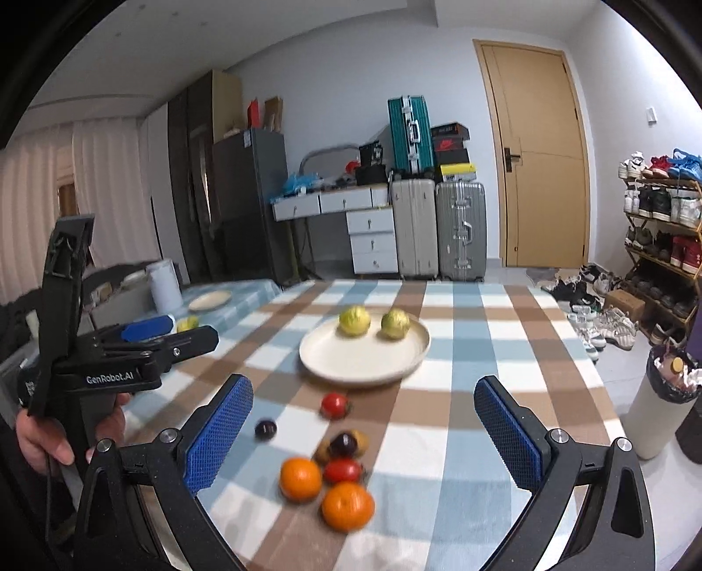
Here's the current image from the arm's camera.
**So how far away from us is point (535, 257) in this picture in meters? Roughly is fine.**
~2.1 m

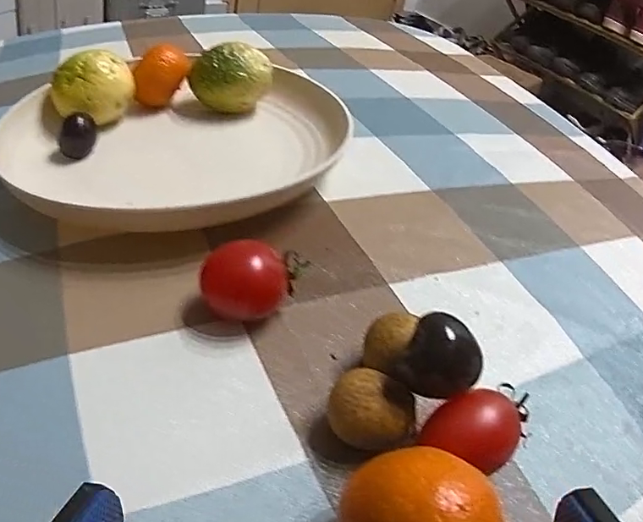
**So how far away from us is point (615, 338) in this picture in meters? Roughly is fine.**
~0.2 m

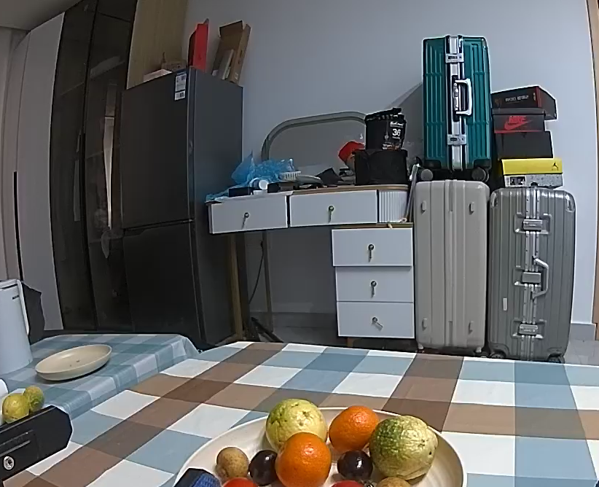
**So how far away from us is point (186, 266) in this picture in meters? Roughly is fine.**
~2.2 m

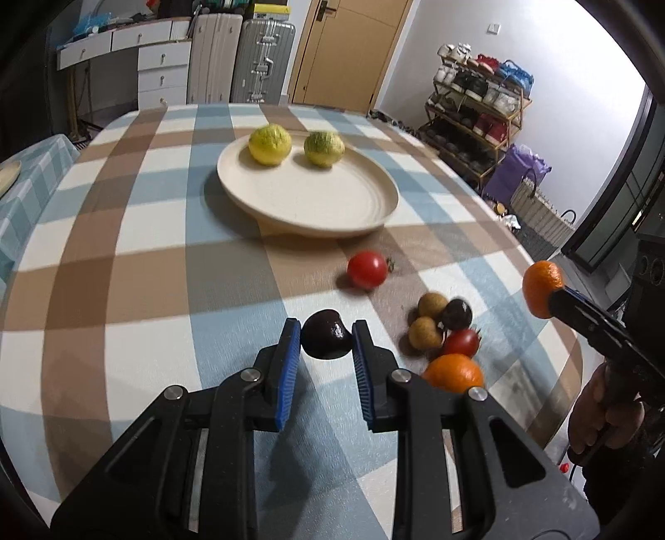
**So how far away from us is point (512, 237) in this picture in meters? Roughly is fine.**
~0.4 m

